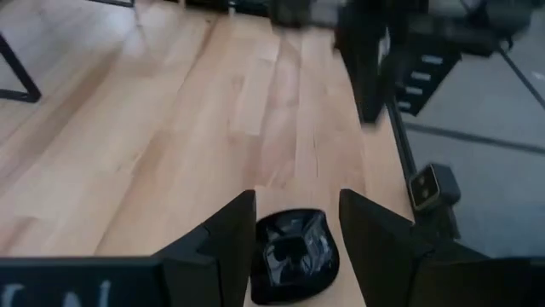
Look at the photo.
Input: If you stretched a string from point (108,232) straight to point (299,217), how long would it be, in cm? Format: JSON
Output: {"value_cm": 19.1}
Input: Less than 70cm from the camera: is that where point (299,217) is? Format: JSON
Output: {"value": true}
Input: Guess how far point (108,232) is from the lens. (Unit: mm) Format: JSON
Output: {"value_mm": 273}
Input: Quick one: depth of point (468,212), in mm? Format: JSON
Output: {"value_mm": 1369}
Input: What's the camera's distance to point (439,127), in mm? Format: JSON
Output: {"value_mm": 1768}
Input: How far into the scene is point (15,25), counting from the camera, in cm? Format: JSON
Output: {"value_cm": 47.0}
